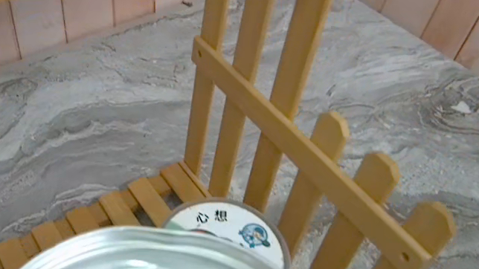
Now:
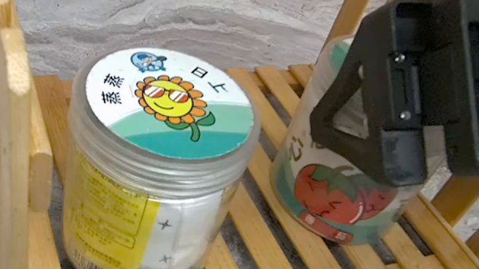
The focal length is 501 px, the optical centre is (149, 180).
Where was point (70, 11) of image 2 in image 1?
out of view
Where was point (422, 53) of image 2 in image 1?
out of view
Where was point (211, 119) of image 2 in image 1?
out of view
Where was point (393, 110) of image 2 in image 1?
out of view
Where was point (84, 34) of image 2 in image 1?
out of view
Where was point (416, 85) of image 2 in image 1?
out of view
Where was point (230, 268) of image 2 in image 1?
out of view
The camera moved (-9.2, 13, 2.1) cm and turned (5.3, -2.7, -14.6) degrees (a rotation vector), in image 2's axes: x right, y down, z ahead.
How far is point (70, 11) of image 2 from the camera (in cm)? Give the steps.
Same point in image 1: out of view, so can't triangulate
Depth ~ 45.8 cm
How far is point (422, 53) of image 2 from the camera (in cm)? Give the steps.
Same point in image 1: out of view, so can't triangulate
Depth ~ 19.0 cm
